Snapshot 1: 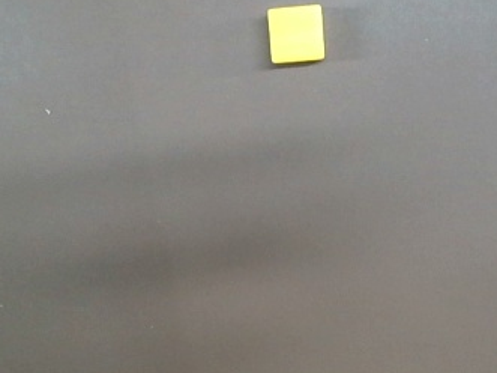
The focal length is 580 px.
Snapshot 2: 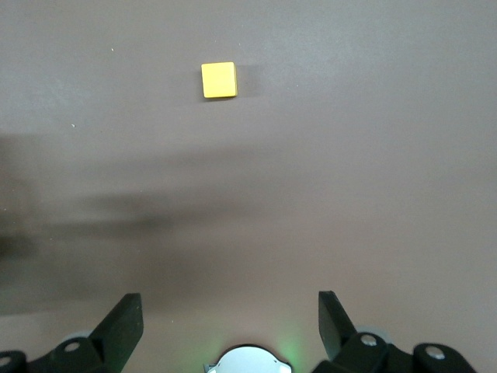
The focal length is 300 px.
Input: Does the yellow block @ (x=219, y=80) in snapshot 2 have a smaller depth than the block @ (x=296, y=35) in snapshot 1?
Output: yep
